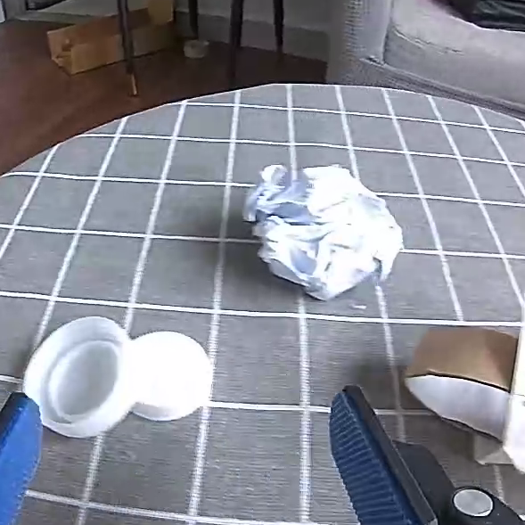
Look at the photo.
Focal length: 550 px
Which way should I push the crumpled white paper ball at pixel <324, 225> to get it farther from the brown cardboard tube at pixel <463, 356>: right or left, from the camera's view?
[a] right [b] left
b
Scanning this photo from top to bottom, which do you reach first, the brown cardboard tube at pixel <463, 356> or the crumpled white paper ball at pixel <324, 225>?
[a] the crumpled white paper ball [b] the brown cardboard tube
a
Split the photo with one vertical cut so the brown cardboard tube at pixel <463, 356> and the crumpled white paper ball at pixel <324, 225> land in different parts: is the brown cardboard tube at pixel <463, 356> in the right or left part?
[a] right [b] left
a
